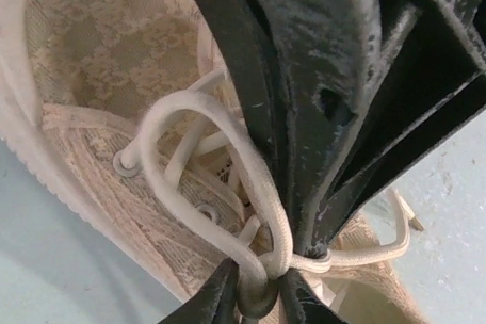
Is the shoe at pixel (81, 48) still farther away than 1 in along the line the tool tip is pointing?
yep

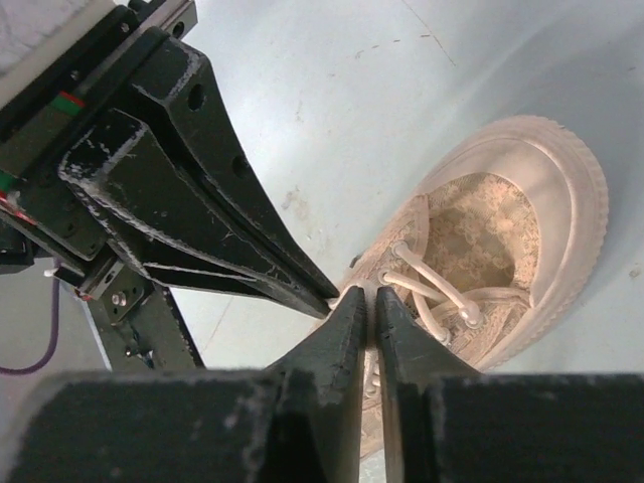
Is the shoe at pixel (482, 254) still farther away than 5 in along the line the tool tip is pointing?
nope

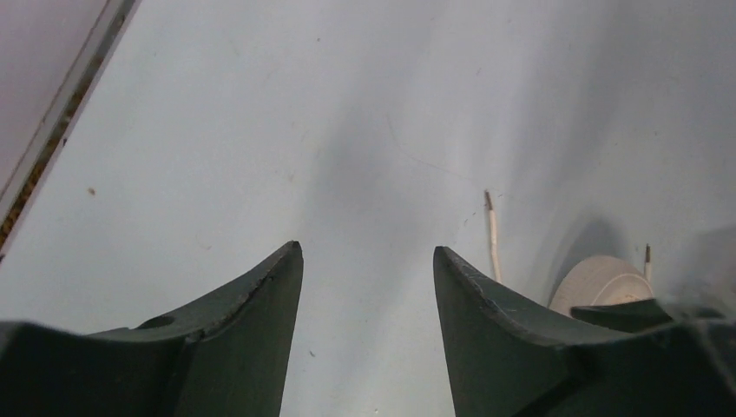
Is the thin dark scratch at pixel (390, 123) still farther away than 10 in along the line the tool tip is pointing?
nope

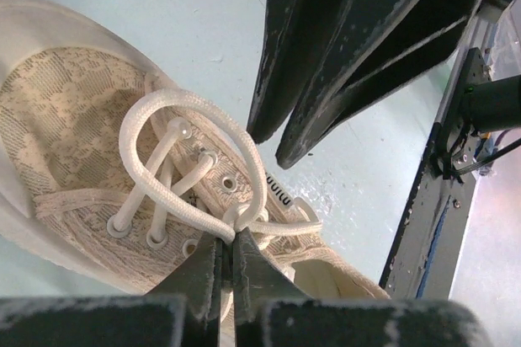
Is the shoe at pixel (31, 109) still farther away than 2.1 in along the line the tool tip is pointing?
nope

